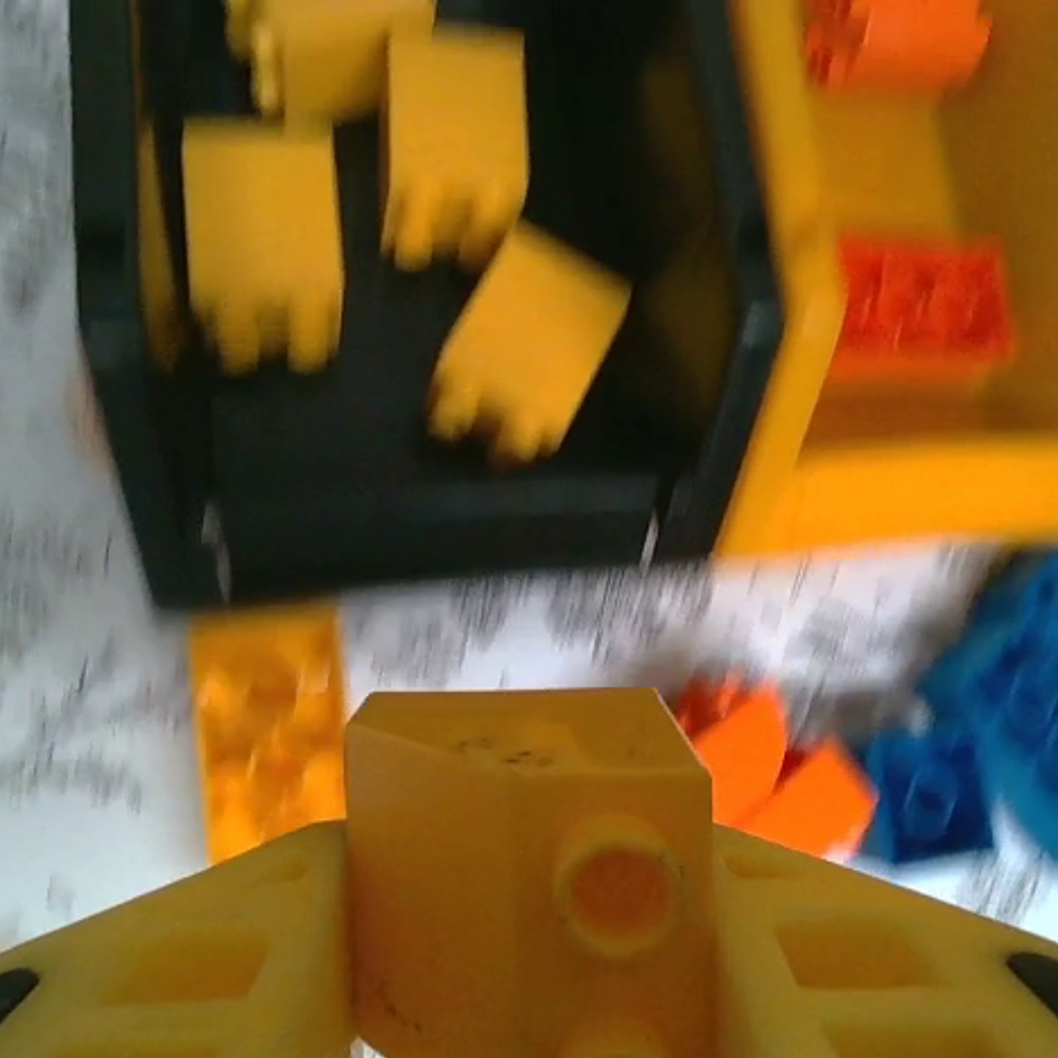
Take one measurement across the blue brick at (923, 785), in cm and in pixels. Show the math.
Actual size ≈ 2.9 cm
Endpoints: (919, 737), (929, 858)
Size in pixels = √((929 − 919)² + (858 − 737)²) = 121 px
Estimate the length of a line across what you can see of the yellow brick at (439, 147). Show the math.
Actual size ≈ 3.2 cm
Endpoints: (387, 146), (527, 150)
Size in pixels = √((527 − 387)² + (150 − 146)²) = 140 px
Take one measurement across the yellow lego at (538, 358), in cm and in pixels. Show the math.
Actual size ≈ 3.2 cm
Endpoints: (460, 319), (589, 384)
Size in pixels = √((589 − 460)² + (384 − 319)²) = 144 px
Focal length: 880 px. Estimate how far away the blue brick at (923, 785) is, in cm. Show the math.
Distance from the camera = focal length × actual size ÷ size in pixels = 880 × 2.9 ÷ 121 = 21.1 cm
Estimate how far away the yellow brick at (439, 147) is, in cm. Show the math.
Distance from the camera = focal length × actual size ÷ size in pixels = 880 × 3.2 ÷ 140 = 20.1 cm
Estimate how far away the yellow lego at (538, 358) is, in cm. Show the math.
Distance from the camera = focal length × actual size ÷ size in pixels = 880 × 3.2 ÷ 144 = 19.6 cm
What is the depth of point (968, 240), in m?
0.257
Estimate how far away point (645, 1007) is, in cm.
7.1
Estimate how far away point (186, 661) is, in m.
0.203
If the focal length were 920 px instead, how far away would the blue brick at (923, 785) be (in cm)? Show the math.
Distance from the camera = focal length × actual size ÷ size in pixels = 920 × 2.9 ÷ 121 = 22.0 cm
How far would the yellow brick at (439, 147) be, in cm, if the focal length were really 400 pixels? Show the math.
Distance from the camera = focal length × actual size ÷ size in pixels = 400 × 3.2 ÷ 140 = 9.1 cm
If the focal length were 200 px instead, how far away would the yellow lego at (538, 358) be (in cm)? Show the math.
Distance from the camera = focal length × actual size ÷ size in pixels = 200 × 3.2 ÷ 144 = 4.4 cm
